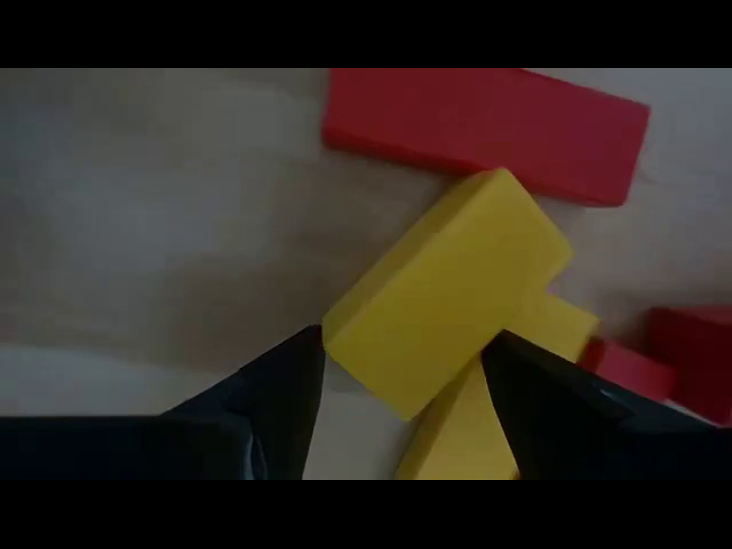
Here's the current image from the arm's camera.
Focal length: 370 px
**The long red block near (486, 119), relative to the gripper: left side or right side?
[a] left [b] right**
[b] right

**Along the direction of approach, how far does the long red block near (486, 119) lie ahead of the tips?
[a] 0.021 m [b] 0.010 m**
[b] 0.010 m

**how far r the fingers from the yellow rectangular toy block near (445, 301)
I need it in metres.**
0.027 m

